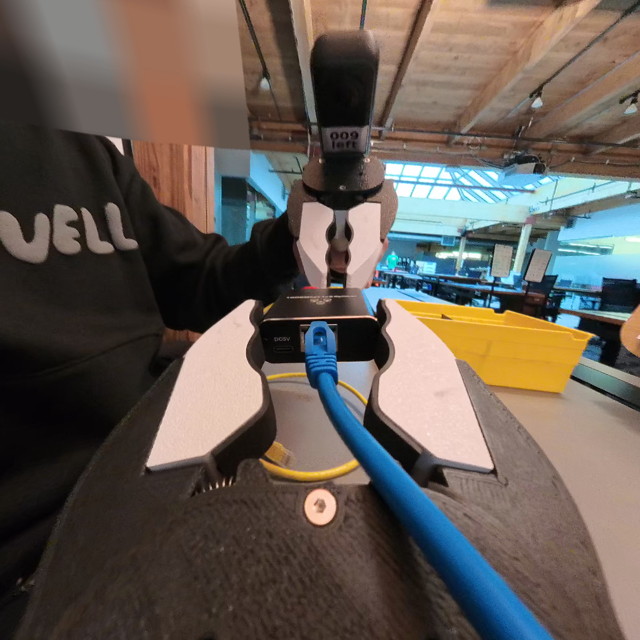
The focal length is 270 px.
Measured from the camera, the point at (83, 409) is 21.9 centimeters away.
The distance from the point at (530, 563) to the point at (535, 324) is 59.4 centimeters.
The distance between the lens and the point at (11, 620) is 16.0 centimeters.
